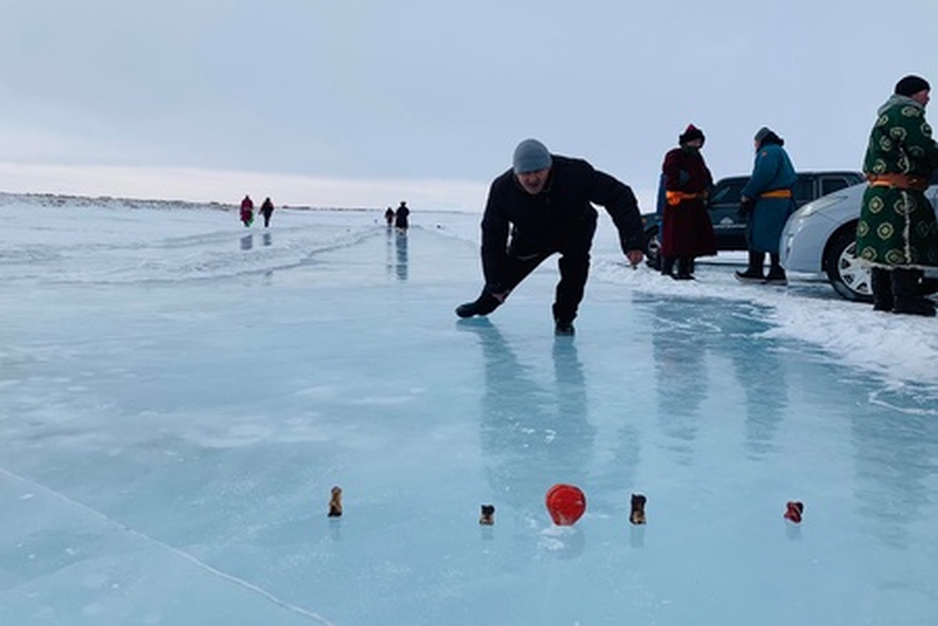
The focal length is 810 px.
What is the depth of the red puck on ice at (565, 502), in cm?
202.0
